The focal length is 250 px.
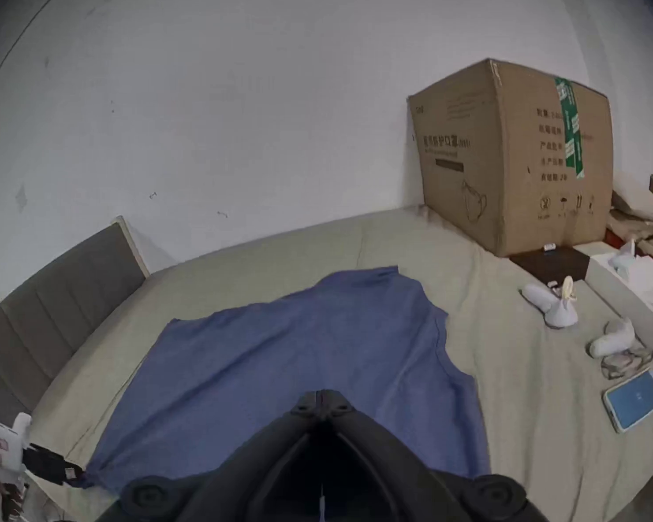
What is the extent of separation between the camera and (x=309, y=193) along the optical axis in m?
1.081

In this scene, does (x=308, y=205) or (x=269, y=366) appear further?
(x=308, y=205)

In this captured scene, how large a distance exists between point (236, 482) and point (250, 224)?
45.56 inches

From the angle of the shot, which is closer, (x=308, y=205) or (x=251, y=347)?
(x=251, y=347)

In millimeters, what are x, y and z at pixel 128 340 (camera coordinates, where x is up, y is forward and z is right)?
(-225, 582, -610)

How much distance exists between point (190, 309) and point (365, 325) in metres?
0.527

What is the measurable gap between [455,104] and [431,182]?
39.5 cm

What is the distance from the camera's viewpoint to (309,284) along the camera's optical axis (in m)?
0.628

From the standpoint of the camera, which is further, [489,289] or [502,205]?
[502,205]

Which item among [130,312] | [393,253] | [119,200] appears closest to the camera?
[393,253]

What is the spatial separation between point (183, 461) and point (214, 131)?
114.8 centimetres

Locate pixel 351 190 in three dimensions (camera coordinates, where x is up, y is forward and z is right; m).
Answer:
(0.312, 1.079, 0.109)

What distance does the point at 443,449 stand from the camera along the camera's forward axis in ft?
0.679

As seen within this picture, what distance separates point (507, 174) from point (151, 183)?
1399 millimetres

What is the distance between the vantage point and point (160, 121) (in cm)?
89.3

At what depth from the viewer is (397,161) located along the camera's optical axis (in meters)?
1.026

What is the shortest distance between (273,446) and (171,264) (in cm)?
140.0

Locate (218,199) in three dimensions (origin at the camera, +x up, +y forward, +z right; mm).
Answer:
(294, 1074, -495)

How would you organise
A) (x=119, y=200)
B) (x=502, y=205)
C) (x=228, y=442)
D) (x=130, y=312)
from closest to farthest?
(x=228, y=442)
(x=502, y=205)
(x=130, y=312)
(x=119, y=200)

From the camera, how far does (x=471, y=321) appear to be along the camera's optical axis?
384 mm

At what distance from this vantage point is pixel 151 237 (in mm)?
1126

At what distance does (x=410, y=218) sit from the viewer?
36.88 inches

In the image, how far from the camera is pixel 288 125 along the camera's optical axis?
3.132 feet
